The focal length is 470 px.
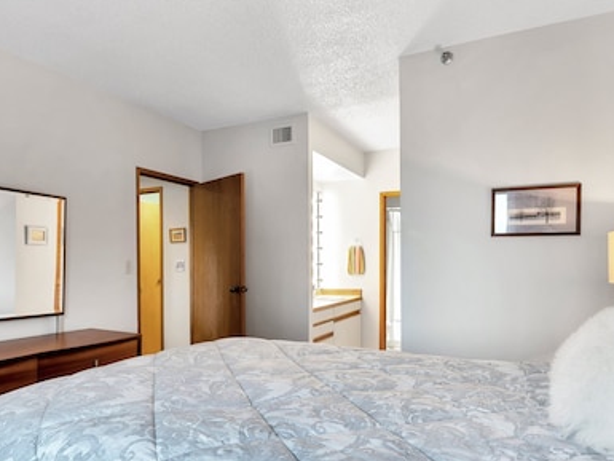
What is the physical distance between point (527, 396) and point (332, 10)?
2134 millimetres

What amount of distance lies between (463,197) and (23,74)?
117 inches

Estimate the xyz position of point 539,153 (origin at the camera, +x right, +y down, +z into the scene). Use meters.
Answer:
(1.36, -0.45, 3.03)

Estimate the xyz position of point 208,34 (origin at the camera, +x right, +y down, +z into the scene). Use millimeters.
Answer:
(-601, -1169, 2821)

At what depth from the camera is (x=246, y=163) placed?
4598mm

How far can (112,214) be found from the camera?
3.62m

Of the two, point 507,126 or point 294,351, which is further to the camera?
point 507,126

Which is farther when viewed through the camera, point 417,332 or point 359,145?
point 359,145

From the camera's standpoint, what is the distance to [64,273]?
3.16 meters

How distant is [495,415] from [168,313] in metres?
4.43

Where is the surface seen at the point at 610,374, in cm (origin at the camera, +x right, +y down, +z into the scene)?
(63, 31, 107)

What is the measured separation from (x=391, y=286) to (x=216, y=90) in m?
3.38

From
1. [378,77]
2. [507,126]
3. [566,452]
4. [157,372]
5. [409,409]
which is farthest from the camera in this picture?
[378,77]

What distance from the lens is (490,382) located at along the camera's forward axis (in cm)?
164

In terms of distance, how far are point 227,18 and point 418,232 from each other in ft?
5.87

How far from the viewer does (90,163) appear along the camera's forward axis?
135 inches

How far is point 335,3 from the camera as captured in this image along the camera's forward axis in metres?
2.59

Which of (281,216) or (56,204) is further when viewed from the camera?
(281,216)

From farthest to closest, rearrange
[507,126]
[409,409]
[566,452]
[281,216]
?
[281,216], [507,126], [409,409], [566,452]

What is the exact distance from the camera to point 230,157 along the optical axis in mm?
4675

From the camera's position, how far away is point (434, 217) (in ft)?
10.6

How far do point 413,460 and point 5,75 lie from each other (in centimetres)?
320

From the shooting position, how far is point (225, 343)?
2.12m
